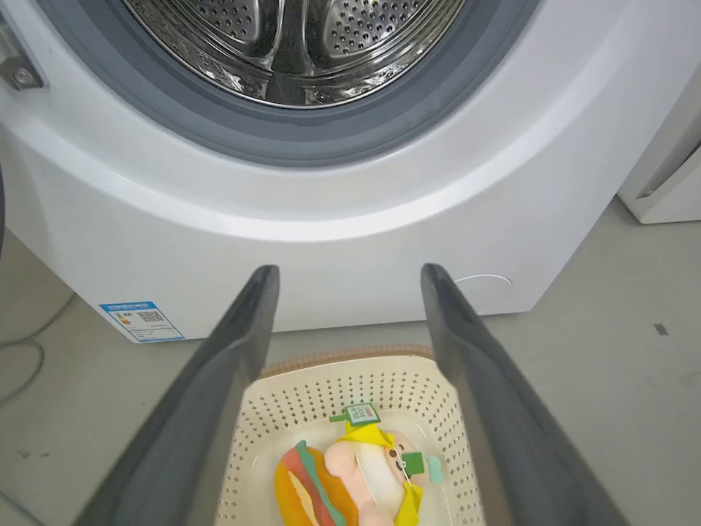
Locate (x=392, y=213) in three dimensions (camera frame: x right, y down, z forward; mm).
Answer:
(43, -51, 373)

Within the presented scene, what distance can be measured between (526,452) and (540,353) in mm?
554

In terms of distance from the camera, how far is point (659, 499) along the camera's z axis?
40.9 cm

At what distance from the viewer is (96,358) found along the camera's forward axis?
56.4 centimetres

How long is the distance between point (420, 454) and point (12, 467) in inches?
21.22

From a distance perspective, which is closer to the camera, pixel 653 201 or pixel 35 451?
pixel 35 451

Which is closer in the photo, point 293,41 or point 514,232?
point 514,232

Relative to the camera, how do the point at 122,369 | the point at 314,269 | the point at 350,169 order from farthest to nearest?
the point at 122,369
the point at 314,269
the point at 350,169

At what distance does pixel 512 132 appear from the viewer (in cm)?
31.3

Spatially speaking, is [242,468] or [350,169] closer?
[350,169]

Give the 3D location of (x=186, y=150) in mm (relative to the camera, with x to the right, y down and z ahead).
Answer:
(-144, -98, 312)

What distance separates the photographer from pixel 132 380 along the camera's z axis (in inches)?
21.17

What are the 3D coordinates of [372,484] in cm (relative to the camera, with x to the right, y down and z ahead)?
(2.2, 22.9, 37.3)

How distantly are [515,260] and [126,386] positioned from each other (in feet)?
1.877

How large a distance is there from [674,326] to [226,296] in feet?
2.250

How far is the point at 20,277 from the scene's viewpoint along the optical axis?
66.4 centimetres

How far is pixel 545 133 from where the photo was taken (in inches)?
11.84

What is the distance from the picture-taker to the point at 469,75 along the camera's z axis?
0.271 meters

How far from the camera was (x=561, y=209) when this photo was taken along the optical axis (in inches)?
14.48

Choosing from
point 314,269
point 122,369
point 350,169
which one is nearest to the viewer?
point 350,169

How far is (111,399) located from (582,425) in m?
0.658

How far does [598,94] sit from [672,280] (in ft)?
1.732

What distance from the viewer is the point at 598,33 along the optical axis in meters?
0.250
